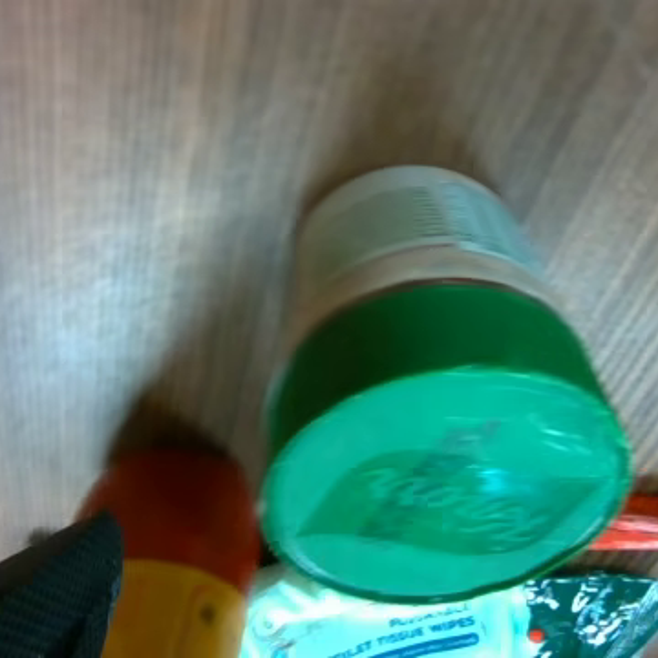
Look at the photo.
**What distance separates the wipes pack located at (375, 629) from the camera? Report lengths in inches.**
Maybe 9.0 inches.

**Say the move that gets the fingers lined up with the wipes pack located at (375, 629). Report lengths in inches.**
Jog 0.5 inches to the left and 5.2 inches down.

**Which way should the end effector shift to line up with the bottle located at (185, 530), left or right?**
Confirmed: left.

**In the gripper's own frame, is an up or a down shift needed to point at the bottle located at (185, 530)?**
To aim directly at the bottle located at (185, 530), the end effector must shift, in its own frame, down.

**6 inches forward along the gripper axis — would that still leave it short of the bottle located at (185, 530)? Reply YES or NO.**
NO

